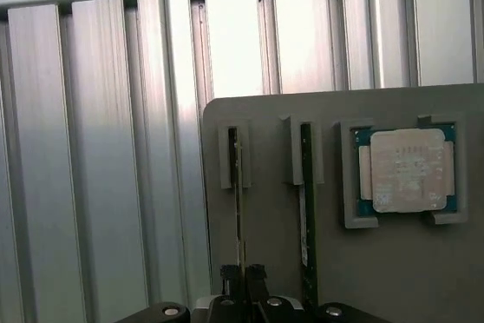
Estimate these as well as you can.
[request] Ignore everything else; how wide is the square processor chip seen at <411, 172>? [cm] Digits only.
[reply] 3.8
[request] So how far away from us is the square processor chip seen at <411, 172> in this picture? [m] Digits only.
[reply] 0.175
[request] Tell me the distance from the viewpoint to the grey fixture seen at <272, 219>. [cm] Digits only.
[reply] 19.1
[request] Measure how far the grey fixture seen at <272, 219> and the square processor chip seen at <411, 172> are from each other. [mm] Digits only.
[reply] 76
